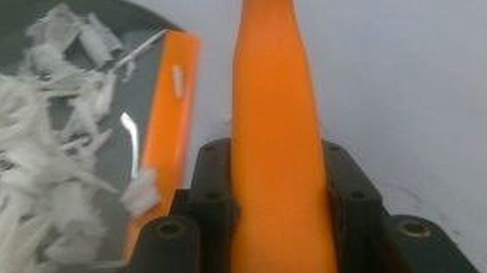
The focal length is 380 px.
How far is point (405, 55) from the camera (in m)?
0.192
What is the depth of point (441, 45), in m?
0.196
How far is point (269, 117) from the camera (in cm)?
10.3
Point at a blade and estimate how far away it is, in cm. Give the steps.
Location: (172, 114)
Edge pixels: (145, 143), (185, 150)
Span in pixels = √((185 − 145)² + (150 − 143)²) = 41 px
True span ≈ 1.8 cm
Depth = focal length × true span ÷ span in pixels = 380 × 1.8 ÷ 41 = 16.7 cm
